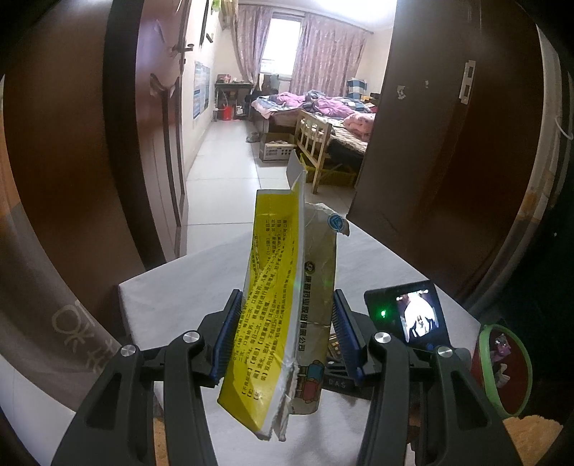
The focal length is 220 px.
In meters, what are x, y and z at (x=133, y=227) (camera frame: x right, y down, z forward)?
(-0.350, -0.030, 0.408)

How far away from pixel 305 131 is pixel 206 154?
40.99 inches

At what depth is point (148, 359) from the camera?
63 mm

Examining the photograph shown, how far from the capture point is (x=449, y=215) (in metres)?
0.473

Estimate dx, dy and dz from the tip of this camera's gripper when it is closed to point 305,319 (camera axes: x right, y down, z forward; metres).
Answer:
(0.009, 0.003, -0.029)

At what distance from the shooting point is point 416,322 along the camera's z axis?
156 mm

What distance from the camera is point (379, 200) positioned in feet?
3.187

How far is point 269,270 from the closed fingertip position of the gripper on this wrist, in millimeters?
35

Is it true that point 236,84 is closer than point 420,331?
No

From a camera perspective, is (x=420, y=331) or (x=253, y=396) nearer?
(x=253, y=396)

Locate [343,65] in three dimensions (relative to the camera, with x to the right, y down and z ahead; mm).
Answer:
(1112, -3527, 3268)

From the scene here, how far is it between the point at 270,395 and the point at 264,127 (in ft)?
7.729

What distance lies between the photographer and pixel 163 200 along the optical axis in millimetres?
590

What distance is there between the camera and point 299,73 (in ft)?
10.892

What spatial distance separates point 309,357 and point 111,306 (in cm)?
37.2

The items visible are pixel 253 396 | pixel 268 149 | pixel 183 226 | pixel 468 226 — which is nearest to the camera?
pixel 253 396

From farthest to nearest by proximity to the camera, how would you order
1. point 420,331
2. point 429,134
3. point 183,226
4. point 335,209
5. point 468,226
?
point 335,209
point 183,226
point 429,134
point 468,226
point 420,331

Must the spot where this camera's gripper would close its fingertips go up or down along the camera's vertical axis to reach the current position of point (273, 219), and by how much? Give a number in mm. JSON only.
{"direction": "up", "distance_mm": 46}

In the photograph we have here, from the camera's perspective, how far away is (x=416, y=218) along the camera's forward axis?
721 millimetres

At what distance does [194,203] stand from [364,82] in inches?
167.16

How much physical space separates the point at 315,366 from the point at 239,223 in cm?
118.3

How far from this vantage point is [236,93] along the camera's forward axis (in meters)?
3.318

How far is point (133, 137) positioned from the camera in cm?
31.0

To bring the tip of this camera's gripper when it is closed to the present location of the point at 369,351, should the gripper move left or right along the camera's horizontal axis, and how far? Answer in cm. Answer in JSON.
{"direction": "right", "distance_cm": 3.1}

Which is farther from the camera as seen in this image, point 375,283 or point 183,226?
point 183,226

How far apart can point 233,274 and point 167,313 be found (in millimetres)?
137

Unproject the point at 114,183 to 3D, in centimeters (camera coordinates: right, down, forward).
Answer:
(-33.3, -11.2, 31.6)
